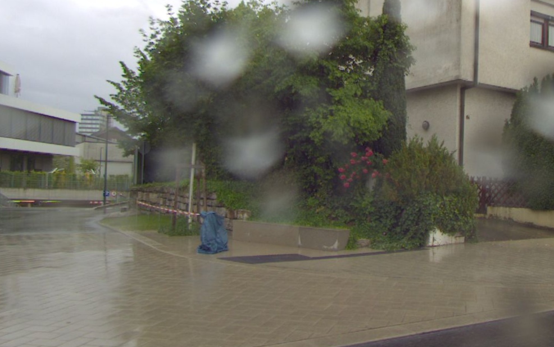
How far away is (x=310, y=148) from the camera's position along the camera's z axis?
12.9 metres

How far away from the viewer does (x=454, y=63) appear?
1493 cm

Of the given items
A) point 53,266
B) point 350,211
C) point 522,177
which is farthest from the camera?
point 522,177

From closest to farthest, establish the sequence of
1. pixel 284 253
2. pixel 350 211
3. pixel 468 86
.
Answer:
pixel 284 253, pixel 350 211, pixel 468 86

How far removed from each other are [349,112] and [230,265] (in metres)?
4.75

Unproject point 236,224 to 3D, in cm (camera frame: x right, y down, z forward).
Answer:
(-85, 108, 1232)

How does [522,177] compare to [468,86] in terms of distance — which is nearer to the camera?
[522,177]

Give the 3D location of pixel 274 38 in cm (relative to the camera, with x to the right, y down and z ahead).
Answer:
(-4, -285, 1221)

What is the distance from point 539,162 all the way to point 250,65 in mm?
7665

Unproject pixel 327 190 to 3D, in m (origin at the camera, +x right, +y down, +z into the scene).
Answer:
(1.29, 0.42, 13.85)

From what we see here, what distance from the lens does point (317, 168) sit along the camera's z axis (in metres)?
12.8

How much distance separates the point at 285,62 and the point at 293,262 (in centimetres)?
446

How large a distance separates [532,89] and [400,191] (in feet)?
18.4

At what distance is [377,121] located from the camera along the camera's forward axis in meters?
11.9

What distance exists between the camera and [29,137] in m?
64.7

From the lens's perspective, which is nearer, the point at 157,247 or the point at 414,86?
the point at 157,247

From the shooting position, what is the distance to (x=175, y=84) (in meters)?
13.6

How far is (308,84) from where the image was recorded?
39.7 ft

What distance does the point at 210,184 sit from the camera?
48.6 ft

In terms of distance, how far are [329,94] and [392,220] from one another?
3.02m

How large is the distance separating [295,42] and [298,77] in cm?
132

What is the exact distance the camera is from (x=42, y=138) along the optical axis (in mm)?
68637

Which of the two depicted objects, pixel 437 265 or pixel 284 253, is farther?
pixel 437 265
